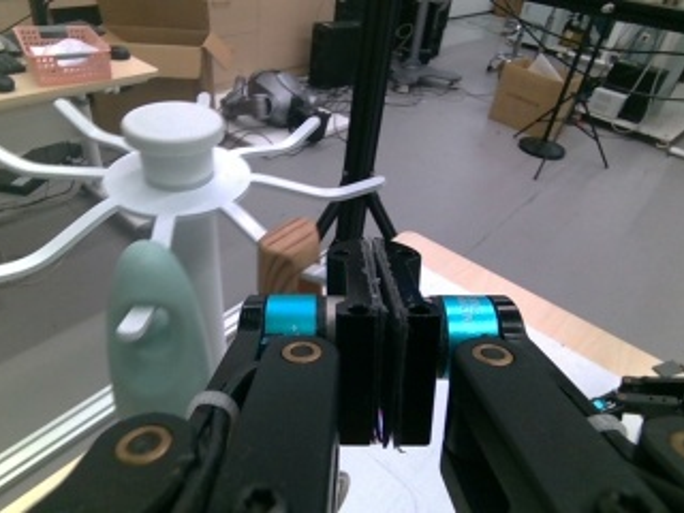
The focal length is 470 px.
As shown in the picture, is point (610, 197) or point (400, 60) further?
point (400, 60)

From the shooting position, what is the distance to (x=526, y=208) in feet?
7.289

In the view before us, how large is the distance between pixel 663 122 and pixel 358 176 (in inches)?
107.15

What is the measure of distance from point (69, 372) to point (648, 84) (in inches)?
141.84

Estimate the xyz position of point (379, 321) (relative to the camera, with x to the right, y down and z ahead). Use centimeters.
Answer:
(0.6, 1.1, 8.1)

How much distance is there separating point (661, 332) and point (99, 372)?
71.69 inches

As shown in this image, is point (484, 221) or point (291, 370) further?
point (484, 221)

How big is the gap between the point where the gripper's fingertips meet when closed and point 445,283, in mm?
665

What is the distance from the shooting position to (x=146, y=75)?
138.7 cm

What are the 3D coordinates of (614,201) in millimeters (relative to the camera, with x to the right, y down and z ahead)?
(1359, -273, 2358)

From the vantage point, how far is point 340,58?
10.247ft

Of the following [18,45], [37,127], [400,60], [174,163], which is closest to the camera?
[174,163]

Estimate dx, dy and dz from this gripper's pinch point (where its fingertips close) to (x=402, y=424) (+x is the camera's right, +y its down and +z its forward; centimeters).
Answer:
(0.6, 2.3, -3.0)

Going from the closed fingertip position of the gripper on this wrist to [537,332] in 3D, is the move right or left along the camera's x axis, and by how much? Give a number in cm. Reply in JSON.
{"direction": "right", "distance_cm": 28.2}

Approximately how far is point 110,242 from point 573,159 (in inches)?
97.48

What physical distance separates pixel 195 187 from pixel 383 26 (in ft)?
4.405

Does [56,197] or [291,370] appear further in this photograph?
[56,197]

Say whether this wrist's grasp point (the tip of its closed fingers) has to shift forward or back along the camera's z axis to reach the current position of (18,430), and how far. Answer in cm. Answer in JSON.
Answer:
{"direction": "forward", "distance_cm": 99.2}

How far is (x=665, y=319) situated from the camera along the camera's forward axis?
1694 mm

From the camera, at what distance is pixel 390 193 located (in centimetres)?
221.1

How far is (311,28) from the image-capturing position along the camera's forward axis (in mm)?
3134

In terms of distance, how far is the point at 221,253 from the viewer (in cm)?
171.6

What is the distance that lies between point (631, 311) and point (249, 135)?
1.895 m

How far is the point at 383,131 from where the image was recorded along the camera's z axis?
2.763 metres

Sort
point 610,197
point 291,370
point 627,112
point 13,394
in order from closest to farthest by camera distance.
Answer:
1. point 291,370
2. point 13,394
3. point 610,197
4. point 627,112

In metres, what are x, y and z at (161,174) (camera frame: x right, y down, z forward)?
(-0.047, -0.021, 0.118)

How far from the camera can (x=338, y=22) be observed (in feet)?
10.174
